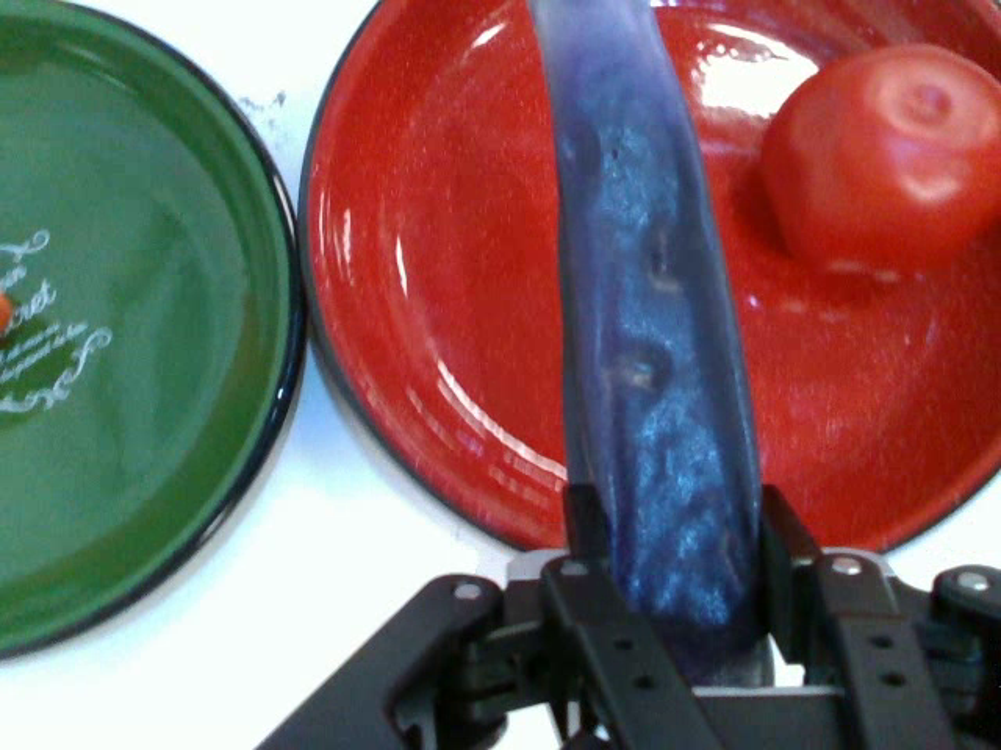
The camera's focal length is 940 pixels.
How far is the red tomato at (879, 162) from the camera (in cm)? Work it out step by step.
Physical size: about 6.9 cm
Opposite edges: (879, 49), (879, 275)
Apparent size = 275 - 49 = 226 px
Depth = focal length * physical size / apparent size = 940 * 6.9 / 226 = 28.7 cm
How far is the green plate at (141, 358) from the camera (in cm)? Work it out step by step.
Physical size: about 18.3 cm
Opposite edges: (152, 38), (152, 586)
Apparent size = 586 - 38 = 548 px
Depth = focal length * physical size / apparent size = 940 * 18.3 / 548 = 31.4 cm
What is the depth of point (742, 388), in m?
0.169
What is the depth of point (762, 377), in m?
0.323
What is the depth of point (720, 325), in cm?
17.0
